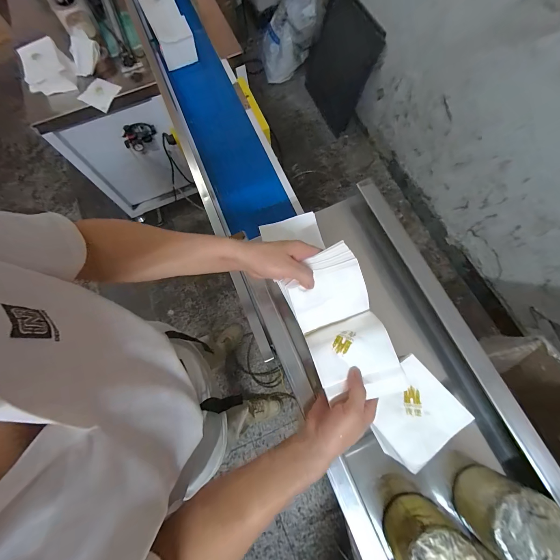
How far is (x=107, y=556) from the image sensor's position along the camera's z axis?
227mm

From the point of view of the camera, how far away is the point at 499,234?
114.4cm

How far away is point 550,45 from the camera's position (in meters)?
0.762

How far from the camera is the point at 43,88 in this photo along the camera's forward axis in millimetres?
999

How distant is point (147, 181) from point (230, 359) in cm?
102.5

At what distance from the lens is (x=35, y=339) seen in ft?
0.791

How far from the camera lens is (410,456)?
0.384 metres

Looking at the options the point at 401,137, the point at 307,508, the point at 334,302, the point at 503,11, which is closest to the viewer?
the point at 334,302

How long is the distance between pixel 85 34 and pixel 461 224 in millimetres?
1712

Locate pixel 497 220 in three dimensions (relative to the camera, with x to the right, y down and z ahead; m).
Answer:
(0.890, -0.242, 1.126)

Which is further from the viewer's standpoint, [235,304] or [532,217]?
[235,304]

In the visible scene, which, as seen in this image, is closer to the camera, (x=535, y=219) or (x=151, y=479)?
(x=151, y=479)

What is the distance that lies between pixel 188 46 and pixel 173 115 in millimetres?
241

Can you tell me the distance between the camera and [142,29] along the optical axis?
104.4cm

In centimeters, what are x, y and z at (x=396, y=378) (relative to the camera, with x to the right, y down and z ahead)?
(16.0, 13.5, 37.8)

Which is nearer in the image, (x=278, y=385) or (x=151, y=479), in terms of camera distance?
(x=151, y=479)

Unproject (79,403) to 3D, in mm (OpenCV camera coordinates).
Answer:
(-190, 117, 260)

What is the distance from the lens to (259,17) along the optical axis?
213.1cm

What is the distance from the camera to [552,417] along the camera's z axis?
0.679 m

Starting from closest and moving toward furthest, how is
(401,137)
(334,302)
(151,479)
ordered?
(151,479) < (334,302) < (401,137)

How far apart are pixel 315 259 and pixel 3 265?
33.4 centimetres

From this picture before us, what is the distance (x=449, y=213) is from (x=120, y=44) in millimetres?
1536

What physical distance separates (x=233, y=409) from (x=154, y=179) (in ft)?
4.045
